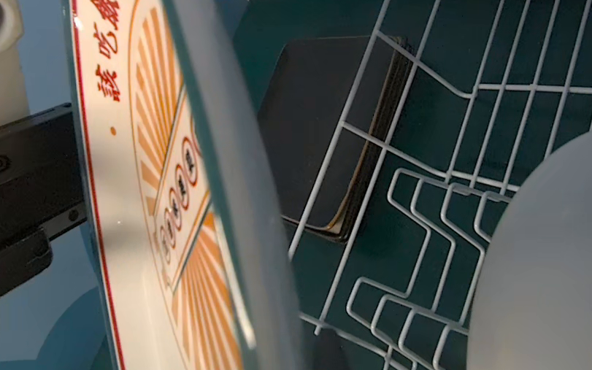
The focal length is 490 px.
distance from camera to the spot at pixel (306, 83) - 58 centimeters
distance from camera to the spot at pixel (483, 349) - 21 centimeters
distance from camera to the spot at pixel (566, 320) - 21 centimeters
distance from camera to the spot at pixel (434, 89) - 48 centimeters
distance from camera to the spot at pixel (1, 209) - 23 centimeters
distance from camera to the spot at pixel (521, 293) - 21 centimeters
